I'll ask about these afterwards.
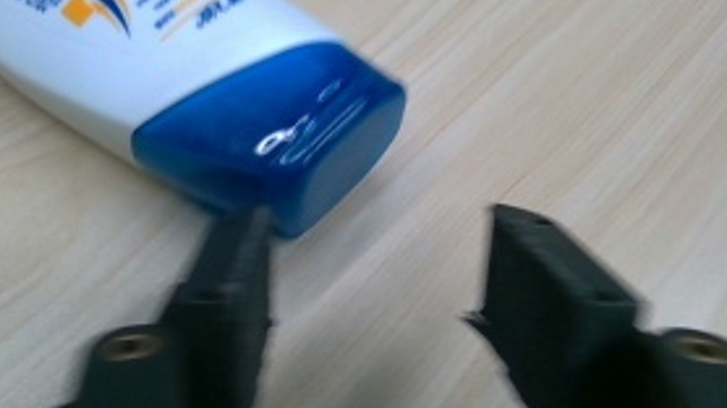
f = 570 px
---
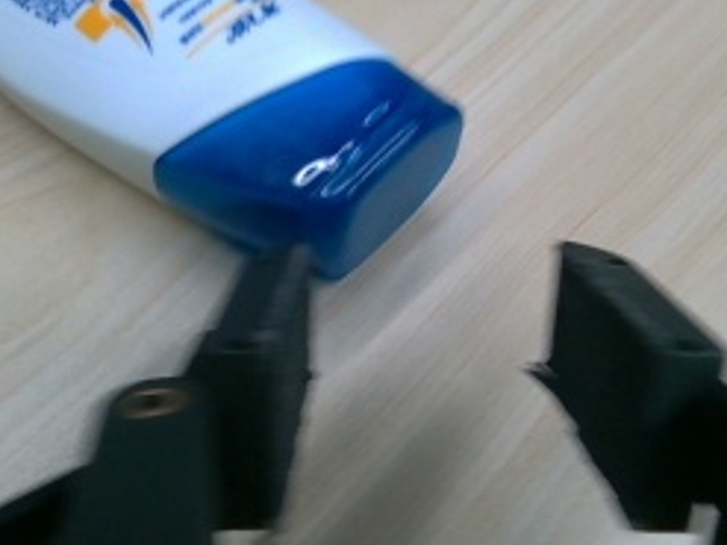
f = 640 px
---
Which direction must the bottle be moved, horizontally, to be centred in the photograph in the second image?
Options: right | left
right
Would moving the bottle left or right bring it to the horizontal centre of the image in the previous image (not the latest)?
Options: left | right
right
